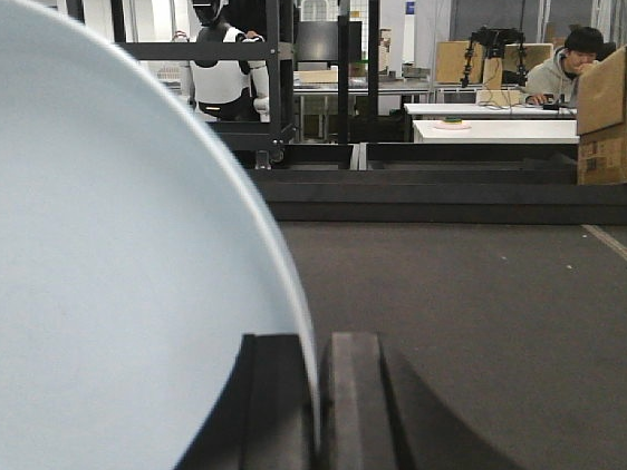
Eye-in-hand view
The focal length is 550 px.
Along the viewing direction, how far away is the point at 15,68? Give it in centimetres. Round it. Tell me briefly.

I'd say 13 cm.

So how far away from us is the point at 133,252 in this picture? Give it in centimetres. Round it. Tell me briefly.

Estimated at 14 cm.

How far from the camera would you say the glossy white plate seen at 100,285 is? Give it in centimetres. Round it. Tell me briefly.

14 cm.

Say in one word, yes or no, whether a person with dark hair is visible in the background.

Yes

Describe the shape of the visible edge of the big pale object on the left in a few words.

Smoothly curved, like an arc

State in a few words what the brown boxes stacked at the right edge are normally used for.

Packing, storing or shipping things

